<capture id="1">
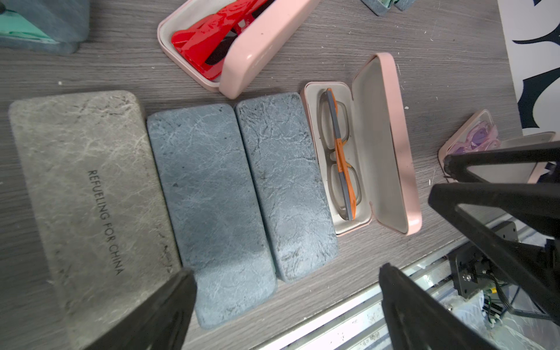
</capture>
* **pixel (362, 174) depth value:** 228 mm
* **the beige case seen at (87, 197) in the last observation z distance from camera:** 122 mm
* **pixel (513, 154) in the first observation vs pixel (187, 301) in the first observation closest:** Pixel (187, 301) in the first observation
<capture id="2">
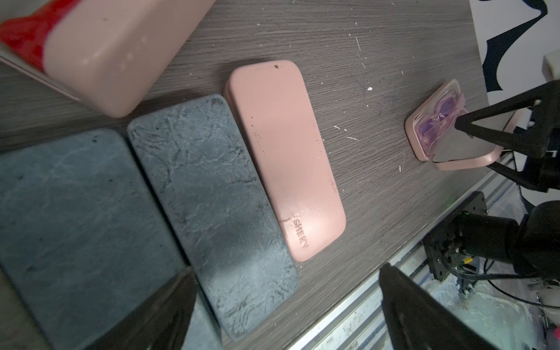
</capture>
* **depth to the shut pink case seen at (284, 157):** 162 mm
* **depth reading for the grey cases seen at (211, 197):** 133 mm
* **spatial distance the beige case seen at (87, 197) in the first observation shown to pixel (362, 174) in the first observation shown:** 239 mm
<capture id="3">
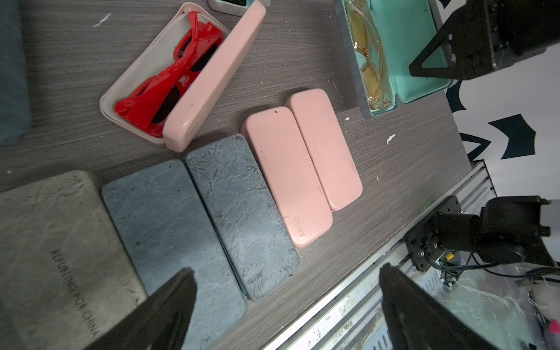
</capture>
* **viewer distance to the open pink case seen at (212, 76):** 165 mm
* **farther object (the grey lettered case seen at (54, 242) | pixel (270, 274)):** Pixel (270, 274)
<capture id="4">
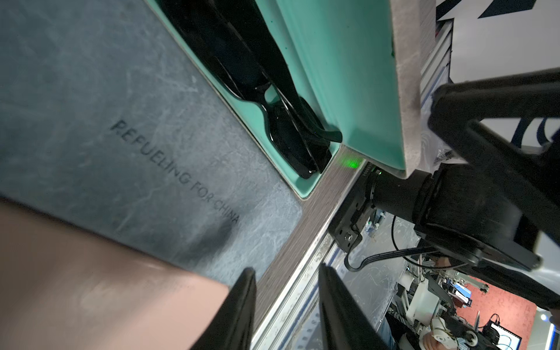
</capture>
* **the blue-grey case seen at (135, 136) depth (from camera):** 67 mm
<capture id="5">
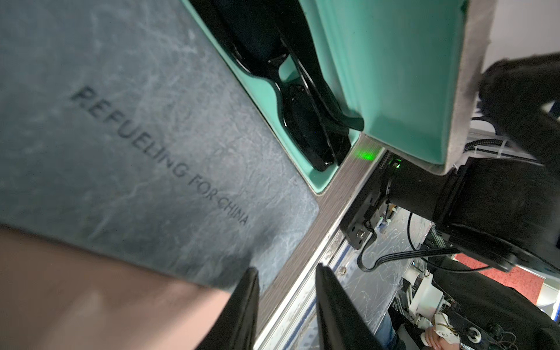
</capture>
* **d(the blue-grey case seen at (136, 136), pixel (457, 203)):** 250 mm
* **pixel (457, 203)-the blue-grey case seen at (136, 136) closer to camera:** The blue-grey case seen at (136, 136)
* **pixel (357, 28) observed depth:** 95 mm
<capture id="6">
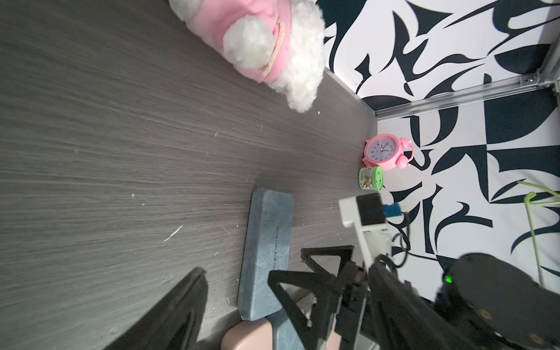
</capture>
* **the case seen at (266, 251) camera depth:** 277 mm
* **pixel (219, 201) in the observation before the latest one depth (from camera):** 75 mm
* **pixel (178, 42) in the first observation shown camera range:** 173 mm
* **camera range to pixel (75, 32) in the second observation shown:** 72 mm
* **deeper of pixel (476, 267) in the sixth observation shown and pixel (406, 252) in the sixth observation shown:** Pixel (406, 252) in the sixth observation shown
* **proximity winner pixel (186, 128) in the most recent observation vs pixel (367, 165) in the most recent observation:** Pixel (186, 128) in the most recent observation
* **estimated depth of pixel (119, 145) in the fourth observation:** 65 mm
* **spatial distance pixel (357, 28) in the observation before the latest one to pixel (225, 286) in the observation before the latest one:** 131 mm
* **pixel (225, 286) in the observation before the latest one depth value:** 91 mm
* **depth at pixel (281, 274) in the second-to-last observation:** 179 mm
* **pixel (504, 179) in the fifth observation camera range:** 164 mm
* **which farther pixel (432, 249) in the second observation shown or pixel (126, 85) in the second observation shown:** Pixel (432, 249) in the second observation shown
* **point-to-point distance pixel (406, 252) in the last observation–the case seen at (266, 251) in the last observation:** 624 mm
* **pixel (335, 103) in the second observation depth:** 234 mm
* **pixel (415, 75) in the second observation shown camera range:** 315 mm
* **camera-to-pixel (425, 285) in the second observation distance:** 287 mm
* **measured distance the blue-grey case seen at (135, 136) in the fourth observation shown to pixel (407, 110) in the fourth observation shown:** 119 mm
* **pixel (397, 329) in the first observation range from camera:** 82 mm
